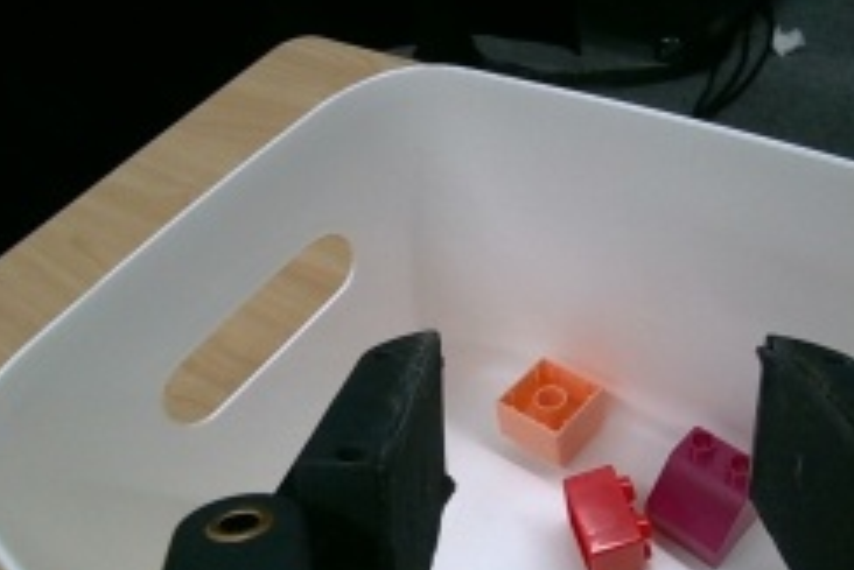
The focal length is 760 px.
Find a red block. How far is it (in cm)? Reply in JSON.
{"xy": [614, 533], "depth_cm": 25.8}
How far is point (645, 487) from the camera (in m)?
0.297
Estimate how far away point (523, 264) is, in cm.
28.9
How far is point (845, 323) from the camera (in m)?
0.217
